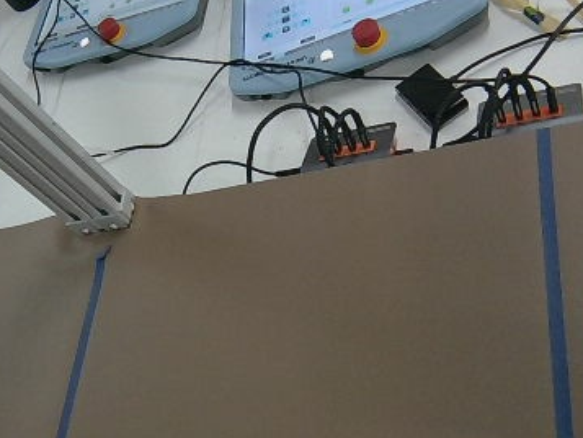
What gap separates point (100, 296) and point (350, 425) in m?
0.280

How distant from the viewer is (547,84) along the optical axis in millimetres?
661

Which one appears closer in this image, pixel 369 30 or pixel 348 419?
pixel 348 419

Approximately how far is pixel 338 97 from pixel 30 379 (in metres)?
0.431

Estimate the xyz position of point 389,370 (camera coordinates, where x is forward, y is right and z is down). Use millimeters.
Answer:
(531, 69, 107)

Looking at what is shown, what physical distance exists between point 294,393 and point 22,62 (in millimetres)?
814

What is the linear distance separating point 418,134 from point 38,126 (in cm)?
36.4

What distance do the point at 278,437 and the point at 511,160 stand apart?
10.66 inches

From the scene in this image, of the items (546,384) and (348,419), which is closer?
(546,384)

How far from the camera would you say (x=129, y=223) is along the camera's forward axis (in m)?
0.708

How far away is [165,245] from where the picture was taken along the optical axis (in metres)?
0.684

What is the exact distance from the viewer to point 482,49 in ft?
2.572

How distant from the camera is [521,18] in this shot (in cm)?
78.2

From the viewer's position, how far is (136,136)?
0.950 meters

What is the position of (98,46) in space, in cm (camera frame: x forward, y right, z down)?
(103.1, -26.1, -23.3)

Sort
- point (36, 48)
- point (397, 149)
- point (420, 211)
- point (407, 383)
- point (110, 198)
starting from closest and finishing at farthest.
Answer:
point (407, 383) < point (420, 211) < point (110, 198) < point (397, 149) < point (36, 48)

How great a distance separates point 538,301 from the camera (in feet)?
1.684

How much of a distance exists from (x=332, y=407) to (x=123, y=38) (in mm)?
664

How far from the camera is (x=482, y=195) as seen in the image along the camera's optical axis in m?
0.575

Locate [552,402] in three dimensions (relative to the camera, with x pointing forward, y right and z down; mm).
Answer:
(474, 164, 116)

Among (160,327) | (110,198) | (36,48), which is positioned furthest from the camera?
(36,48)

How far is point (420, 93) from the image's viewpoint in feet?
2.539
